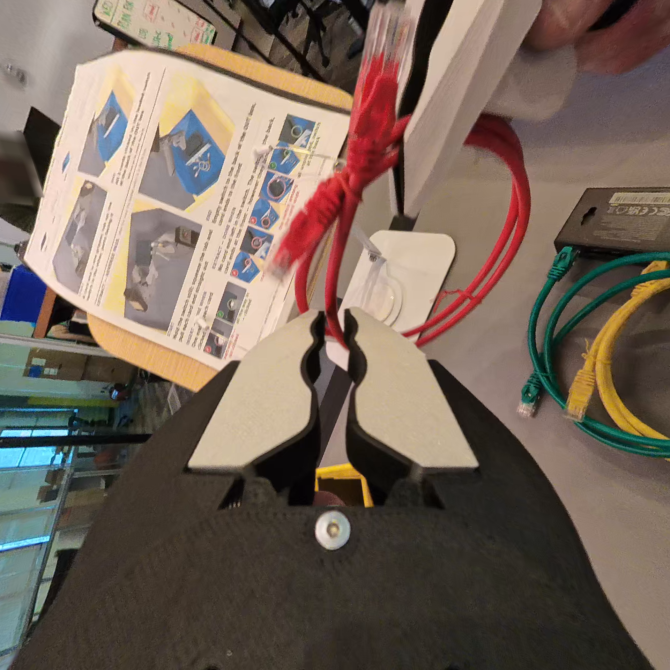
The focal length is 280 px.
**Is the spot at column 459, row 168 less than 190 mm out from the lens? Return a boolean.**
false

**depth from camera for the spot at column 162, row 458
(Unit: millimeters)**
64 mm

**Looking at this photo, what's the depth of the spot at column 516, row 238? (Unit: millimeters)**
155 mm

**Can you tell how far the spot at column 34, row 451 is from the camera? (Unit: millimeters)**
4321 mm

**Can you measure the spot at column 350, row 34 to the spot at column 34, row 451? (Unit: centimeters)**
666.8 cm

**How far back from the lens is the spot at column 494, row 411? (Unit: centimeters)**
28.2 cm

